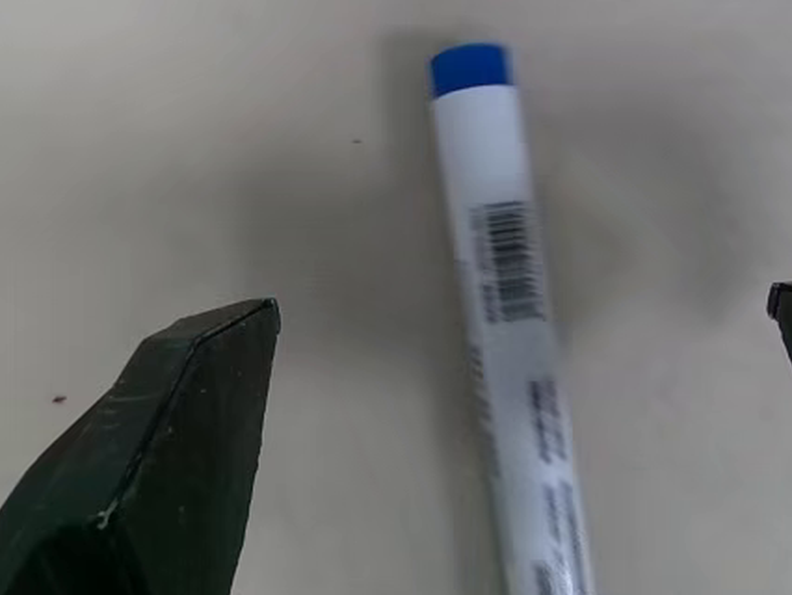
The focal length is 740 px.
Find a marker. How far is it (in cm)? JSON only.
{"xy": [510, 344], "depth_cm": 12.4}
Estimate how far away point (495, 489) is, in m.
0.125
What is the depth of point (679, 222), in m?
0.136
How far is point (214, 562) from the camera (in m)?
0.075
